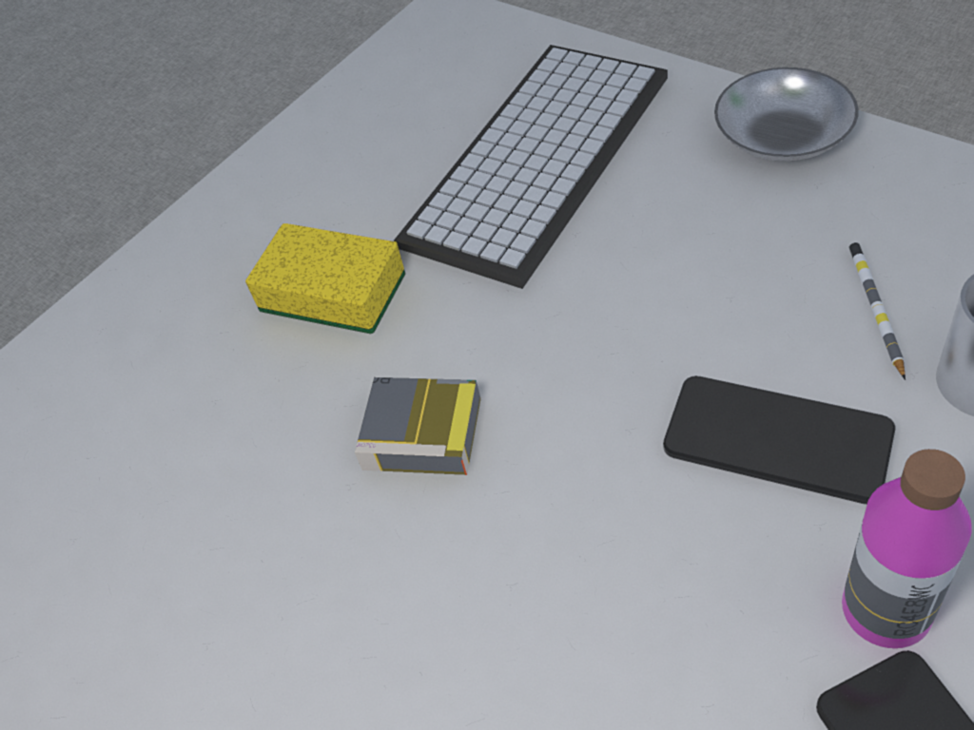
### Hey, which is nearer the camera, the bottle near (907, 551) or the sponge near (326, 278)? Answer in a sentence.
The bottle is closest.

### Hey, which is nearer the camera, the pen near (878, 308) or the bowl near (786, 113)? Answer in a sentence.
The pen is closest.

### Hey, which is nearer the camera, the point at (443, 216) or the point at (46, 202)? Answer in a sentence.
The point at (443, 216) is closest.

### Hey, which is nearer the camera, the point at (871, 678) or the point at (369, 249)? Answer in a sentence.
The point at (871, 678) is closest.

